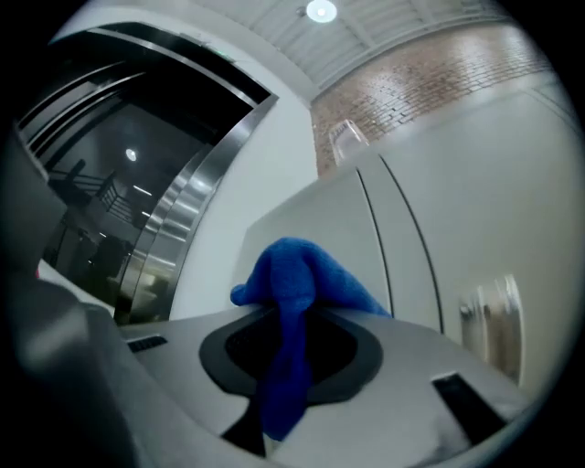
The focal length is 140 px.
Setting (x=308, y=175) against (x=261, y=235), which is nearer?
(x=261, y=235)

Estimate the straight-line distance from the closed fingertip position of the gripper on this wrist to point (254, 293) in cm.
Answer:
2.4

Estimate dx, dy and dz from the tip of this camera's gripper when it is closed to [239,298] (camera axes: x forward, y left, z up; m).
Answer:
(0.002, 0.039, -0.005)

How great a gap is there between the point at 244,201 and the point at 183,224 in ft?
0.65

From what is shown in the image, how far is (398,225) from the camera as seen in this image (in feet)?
0.31

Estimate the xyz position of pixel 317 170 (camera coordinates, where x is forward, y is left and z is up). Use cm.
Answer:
(101.2, -19.5, 47.1)

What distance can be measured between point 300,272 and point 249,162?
1.707 feet

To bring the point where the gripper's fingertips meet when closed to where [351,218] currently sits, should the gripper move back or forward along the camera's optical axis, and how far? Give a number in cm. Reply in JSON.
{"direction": "forward", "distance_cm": 2.6}

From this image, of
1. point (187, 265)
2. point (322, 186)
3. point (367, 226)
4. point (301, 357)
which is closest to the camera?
point (301, 357)

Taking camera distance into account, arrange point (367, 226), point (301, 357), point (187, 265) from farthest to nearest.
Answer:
point (187, 265) > point (367, 226) > point (301, 357)

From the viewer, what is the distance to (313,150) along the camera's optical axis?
1.16 m

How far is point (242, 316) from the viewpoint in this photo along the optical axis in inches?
2.75

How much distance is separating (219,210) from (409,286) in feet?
1.29

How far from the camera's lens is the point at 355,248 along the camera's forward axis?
0.12 meters

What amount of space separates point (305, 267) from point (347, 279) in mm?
31

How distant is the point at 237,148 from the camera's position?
17.34 inches

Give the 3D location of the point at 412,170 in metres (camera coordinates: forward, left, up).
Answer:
(0.098, -0.112, 0.056)

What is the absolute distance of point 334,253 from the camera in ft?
0.43

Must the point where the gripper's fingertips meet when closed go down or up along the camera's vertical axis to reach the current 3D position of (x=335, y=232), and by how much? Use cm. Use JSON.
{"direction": "up", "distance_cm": 5.1}

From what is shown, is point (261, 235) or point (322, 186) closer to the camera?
point (322, 186)

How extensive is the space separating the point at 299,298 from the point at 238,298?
60mm

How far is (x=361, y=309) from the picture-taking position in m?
0.08

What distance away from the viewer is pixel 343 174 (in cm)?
16.6

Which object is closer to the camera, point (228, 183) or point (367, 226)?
point (367, 226)

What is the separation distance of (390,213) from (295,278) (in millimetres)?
96

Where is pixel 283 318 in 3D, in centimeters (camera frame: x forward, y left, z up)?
(8.6, 0.6, -6.1)

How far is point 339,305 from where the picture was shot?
0.283 feet
